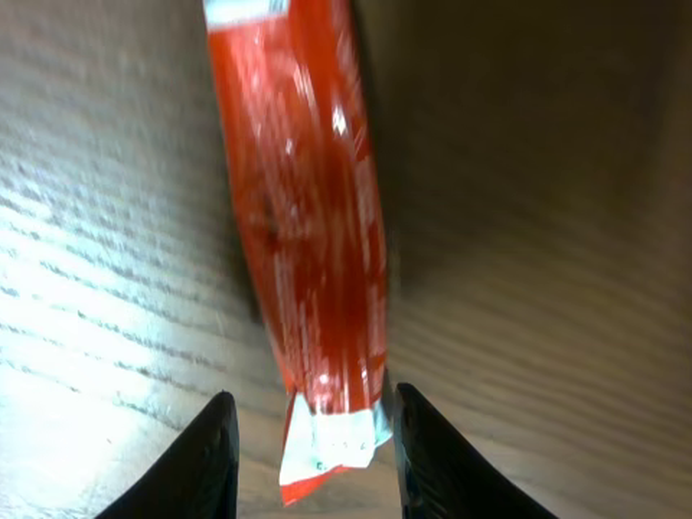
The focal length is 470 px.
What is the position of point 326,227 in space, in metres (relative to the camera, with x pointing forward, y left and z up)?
(0.095, 0.004, 0.007)

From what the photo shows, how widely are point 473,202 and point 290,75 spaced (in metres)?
0.056

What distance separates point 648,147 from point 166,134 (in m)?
0.118

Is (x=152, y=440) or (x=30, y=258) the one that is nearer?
(x=30, y=258)

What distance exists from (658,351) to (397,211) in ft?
0.330

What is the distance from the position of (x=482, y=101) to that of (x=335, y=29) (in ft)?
0.131

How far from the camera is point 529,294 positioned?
0.435ft

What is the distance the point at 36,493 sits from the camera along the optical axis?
0.117 meters

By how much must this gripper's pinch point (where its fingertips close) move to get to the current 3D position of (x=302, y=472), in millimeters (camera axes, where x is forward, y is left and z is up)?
(20, 2, -18)

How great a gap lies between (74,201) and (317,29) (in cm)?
6.1

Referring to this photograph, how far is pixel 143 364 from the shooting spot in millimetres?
111

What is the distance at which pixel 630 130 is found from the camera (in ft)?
0.401

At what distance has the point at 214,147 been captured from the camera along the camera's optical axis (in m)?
0.098

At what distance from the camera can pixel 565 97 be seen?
0.115 meters

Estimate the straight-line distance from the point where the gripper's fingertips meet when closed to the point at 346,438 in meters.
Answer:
0.015

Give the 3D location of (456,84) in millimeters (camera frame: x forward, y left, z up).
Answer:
(107, -24, 39)

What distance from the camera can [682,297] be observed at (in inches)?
5.79

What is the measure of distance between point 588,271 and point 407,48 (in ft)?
0.262

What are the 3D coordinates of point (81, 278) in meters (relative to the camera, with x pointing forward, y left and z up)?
(0.100, 0.060, -0.004)

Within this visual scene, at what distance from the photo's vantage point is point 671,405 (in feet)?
0.535

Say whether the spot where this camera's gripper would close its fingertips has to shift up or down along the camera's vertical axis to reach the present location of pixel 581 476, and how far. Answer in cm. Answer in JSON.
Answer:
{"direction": "down", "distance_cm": 3.9}

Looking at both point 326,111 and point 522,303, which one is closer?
point 326,111

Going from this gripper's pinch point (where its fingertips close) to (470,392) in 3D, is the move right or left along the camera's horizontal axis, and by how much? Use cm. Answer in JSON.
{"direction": "right", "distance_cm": 4.5}

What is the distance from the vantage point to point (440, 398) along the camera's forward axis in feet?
0.453
